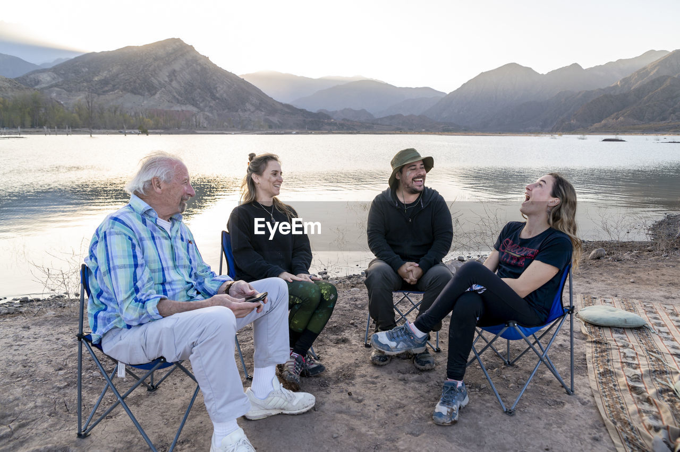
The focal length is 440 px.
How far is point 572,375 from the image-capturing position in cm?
316

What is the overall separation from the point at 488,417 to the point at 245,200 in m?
2.45

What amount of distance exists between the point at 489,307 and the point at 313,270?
519 cm

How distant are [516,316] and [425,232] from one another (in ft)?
4.22

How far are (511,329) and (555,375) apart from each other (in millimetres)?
543

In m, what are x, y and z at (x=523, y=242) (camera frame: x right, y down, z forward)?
(1.37, 0.12, 3.27)

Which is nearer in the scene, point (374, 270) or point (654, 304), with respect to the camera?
point (374, 270)

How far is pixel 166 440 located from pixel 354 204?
11.6 m

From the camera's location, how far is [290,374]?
310cm

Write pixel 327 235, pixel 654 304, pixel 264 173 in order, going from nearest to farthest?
pixel 264 173
pixel 654 304
pixel 327 235

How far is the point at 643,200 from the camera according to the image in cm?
1627

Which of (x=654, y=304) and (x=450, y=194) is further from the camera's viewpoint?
(x=450, y=194)

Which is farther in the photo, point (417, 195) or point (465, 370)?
point (417, 195)

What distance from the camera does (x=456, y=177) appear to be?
22.9 m

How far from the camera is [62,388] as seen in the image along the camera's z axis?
3207 millimetres

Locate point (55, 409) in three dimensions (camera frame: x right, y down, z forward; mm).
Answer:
(-1897, 1228, 2918)

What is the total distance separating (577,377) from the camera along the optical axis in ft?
11.1

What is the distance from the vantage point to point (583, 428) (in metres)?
2.74

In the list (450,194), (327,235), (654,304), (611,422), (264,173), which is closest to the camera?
(611,422)

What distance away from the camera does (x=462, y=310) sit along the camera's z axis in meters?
2.92

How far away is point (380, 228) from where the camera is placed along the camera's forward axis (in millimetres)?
4090

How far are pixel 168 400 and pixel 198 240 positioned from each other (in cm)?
752

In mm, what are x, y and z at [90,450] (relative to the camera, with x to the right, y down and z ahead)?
(-1446, 1302, 2537)
